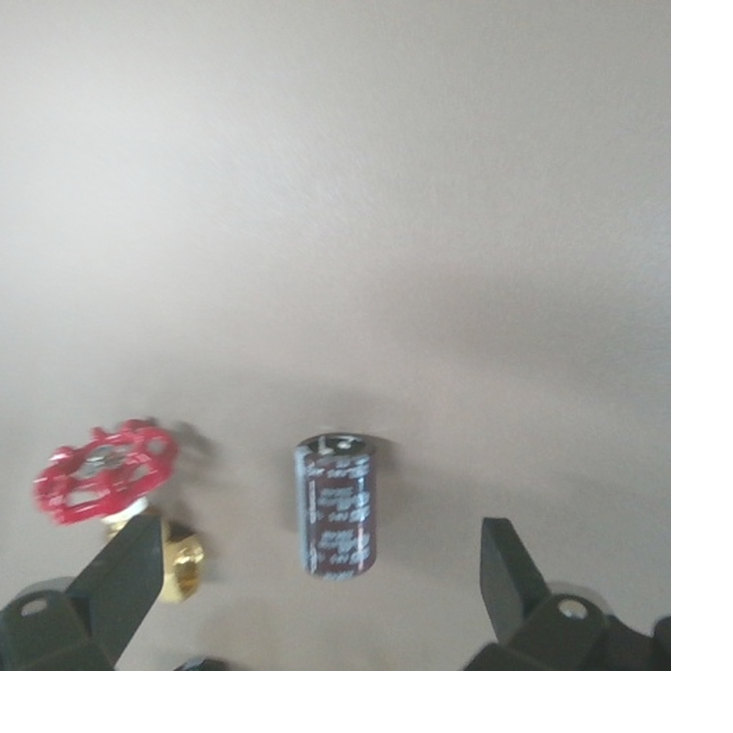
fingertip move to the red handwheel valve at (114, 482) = 7.5 centimeters left, 1.0 centimeters up, 2.7 centimeters forward.
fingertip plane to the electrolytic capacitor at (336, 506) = 2.9 centimeters.
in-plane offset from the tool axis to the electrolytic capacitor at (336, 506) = 0.3 centimeters right, 0.1 centimeters up.
